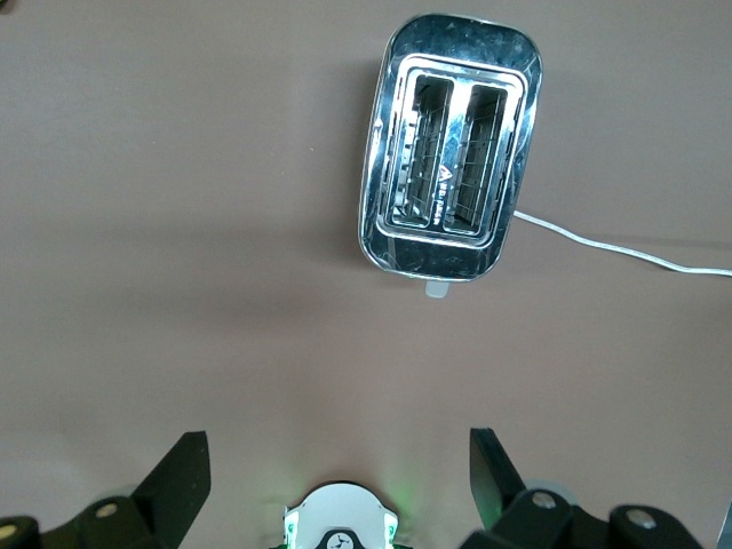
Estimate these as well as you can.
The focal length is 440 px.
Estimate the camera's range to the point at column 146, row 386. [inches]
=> 26.3
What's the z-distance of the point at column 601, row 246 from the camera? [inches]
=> 25.0
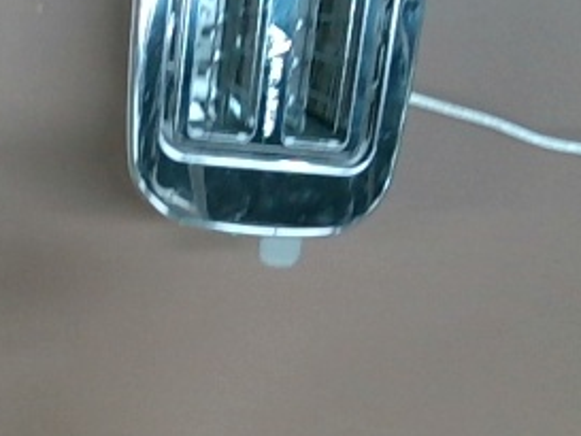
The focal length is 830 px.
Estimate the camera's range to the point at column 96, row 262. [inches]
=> 25.0
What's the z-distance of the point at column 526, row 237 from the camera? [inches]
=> 27.5
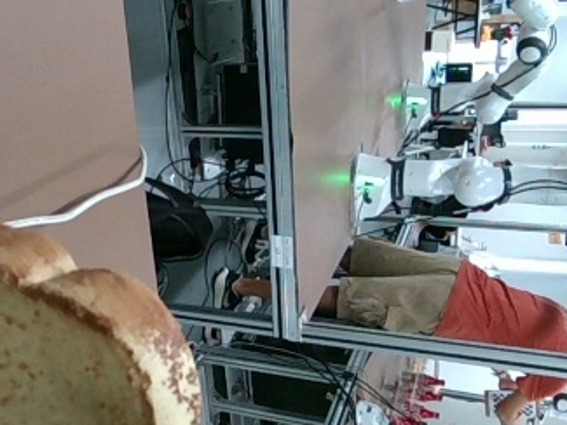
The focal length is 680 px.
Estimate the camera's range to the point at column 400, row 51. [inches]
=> 104.9
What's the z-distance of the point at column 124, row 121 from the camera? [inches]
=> 31.0
